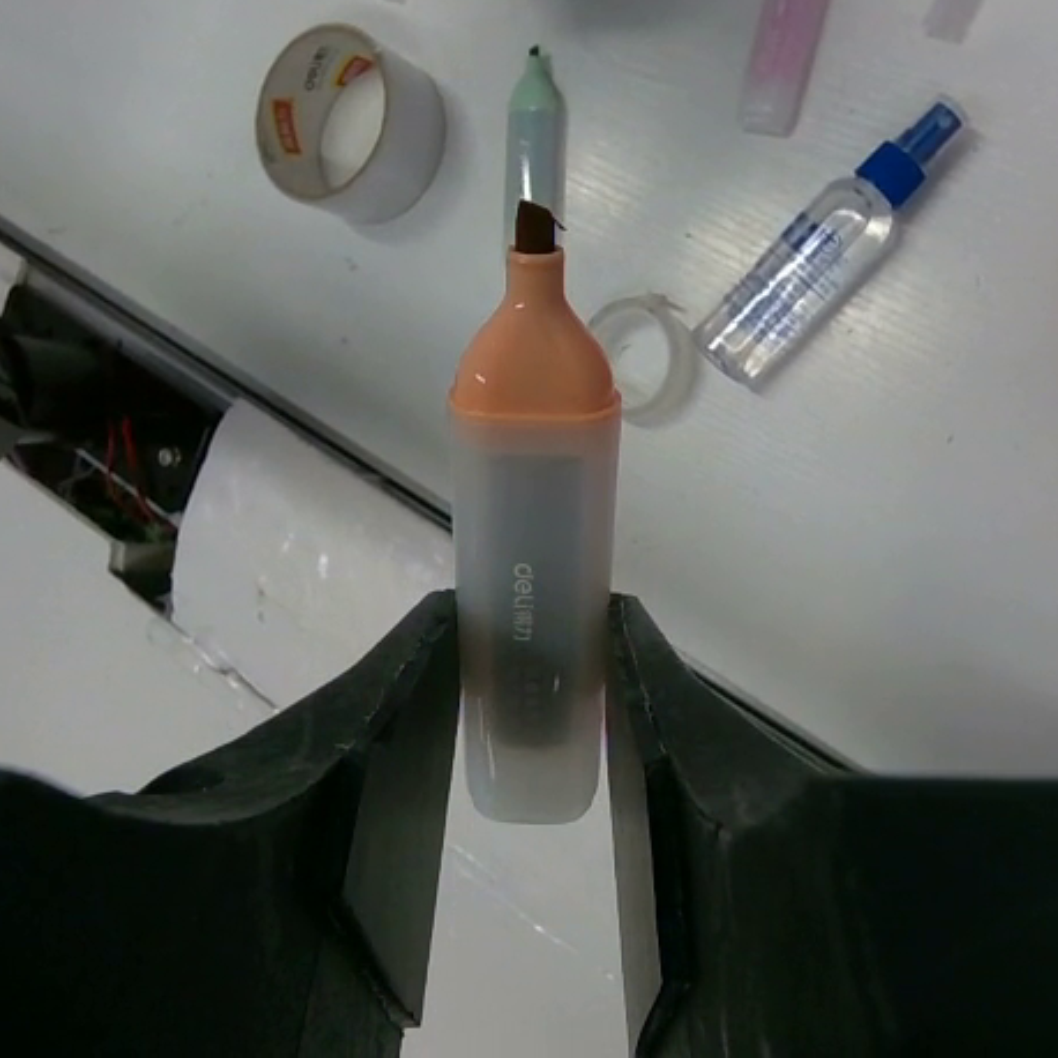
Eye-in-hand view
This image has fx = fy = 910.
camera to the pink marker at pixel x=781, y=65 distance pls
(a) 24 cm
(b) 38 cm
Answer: b
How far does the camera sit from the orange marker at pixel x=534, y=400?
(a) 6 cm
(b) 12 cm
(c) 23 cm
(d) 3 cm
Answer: b
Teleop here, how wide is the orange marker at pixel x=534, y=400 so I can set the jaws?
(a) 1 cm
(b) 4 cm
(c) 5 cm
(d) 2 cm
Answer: d
